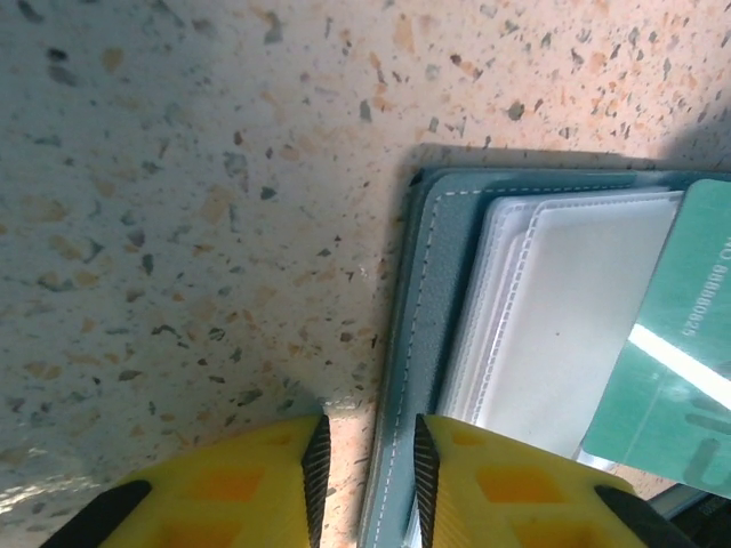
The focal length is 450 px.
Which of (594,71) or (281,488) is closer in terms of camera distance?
(281,488)

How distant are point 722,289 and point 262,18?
11.5 cm

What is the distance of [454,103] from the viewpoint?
0.073m

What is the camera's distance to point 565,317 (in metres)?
0.098

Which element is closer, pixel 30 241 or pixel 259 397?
pixel 30 241

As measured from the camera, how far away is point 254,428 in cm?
8.4

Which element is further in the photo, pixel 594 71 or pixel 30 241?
pixel 594 71

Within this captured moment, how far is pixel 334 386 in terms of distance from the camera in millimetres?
89

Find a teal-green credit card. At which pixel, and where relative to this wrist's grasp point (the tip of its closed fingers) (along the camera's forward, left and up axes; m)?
[674, 355], offset (0.021, -0.079, 0.013)

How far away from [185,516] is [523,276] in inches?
2.68

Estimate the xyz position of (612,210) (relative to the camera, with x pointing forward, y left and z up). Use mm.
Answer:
(90, -50, 13)

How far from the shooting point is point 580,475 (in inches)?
2.52

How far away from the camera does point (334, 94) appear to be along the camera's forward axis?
63 millimetres

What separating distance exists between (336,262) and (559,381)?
69mm

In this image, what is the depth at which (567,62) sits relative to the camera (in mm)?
81

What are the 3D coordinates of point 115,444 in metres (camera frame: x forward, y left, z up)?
(0.071, 0.040, -0.028)

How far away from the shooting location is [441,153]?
3.01 inches

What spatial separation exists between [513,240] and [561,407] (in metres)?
0.061
